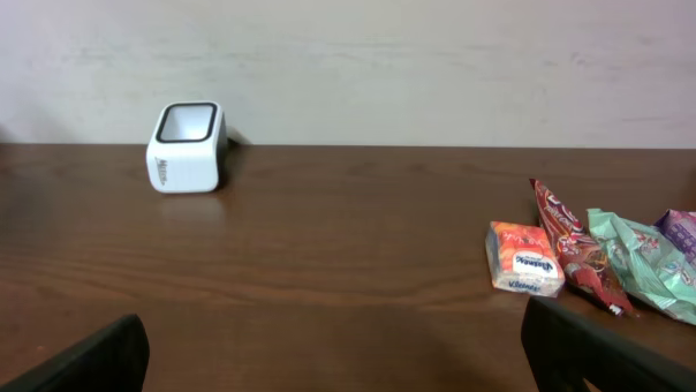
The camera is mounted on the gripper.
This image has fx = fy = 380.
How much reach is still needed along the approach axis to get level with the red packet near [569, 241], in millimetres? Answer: 247 millimetres.
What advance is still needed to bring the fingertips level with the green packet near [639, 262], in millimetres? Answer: 177 millimetres more.
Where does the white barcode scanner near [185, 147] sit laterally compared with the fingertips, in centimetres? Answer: Best guess: 17.4 centimetres left.
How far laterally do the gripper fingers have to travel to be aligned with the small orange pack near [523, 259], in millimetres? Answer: 174 millimetres right, approximately.
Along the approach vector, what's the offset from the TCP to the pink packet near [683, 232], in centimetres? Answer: About 21.3 centimetres.
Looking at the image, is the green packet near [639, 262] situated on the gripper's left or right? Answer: For the green packet near [639, 262], it's right.
